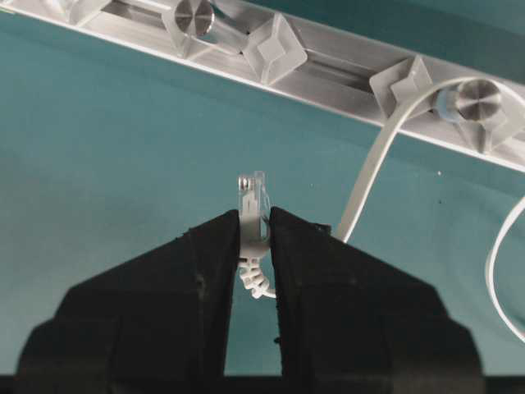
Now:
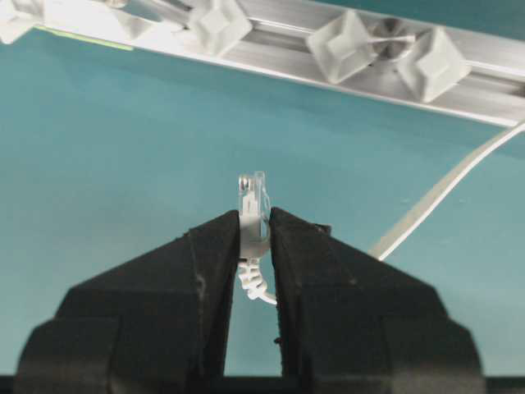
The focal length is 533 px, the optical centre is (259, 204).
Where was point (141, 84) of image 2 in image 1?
[21, 47]
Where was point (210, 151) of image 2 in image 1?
[83, 118]
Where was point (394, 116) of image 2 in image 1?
[255, 99]
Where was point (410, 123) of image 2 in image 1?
[269, 107]
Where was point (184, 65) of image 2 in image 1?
[62, 32]
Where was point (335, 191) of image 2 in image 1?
[197, 167]
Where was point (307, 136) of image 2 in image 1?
[174, 111]
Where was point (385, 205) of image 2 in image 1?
hidden
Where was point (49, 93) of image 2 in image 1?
out of view
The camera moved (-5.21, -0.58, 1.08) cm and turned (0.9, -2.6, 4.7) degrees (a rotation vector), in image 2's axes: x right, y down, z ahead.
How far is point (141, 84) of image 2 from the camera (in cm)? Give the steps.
In image 1: (21, 47)
Lens distortion: small
Corrected for the turn = (21, 47) rotated by (-0.9, 2.6, -4.7) degrees = (39, 78)
Disparity in x = 39 - 141 = -102 px
Pixels from centre = 39 - 259 = -220 px
Depth = (focal length · move right - pixels from centre · move ahead) / disparity = (533 · (-5.21) - (-220) · 1.08) / (-102) = (-2776.93 - (-237.6)) / (-102) = -2539.33 / (-102) = 24.9 cm
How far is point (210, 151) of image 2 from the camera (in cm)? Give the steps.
In image 1: (83, 118)
Lens distortion: small
Corrected for the turn = (83, 118) rotated by (-0.9, 2.6, -4.7) degrees = (104, 141)
Disparity in x = 104 - 210 = -106 px
Pixels from centre = 104 - 259 = -155 px
Depth = (focal length · move right - pixels from centre · move ahead) / disparity = (533 · (-5.21) - (-155) · 1.08) / (-106) = (-2776.93 - (-167.4)) / (-106) = -2609.53 / (-106) = 24.6 cm
